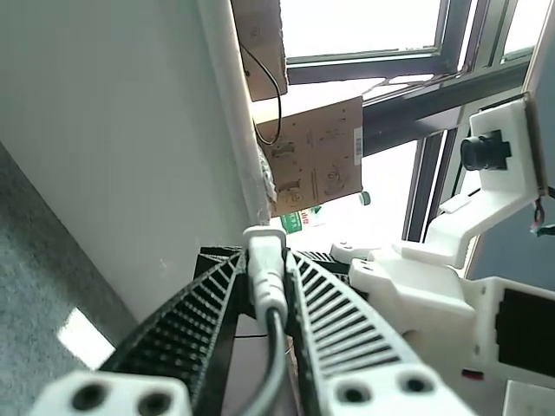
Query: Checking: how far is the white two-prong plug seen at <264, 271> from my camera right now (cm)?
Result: Looks like 12.6 cm.
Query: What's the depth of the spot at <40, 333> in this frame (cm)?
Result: Roughly 34.7 cm.
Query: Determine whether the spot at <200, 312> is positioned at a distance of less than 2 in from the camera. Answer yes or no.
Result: No.
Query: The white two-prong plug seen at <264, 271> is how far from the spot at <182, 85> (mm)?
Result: ~364 mm
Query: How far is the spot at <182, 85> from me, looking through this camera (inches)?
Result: Maybe 17.2 in.
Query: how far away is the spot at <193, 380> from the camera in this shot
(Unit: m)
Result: It's about 0.082 m away.
